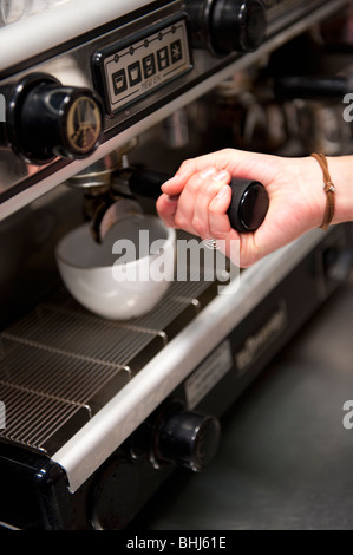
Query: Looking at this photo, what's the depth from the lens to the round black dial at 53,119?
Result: roughly 77.9 cm
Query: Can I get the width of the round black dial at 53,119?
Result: roughly 5.6 cm
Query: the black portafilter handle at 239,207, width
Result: roughly 3.6 cm
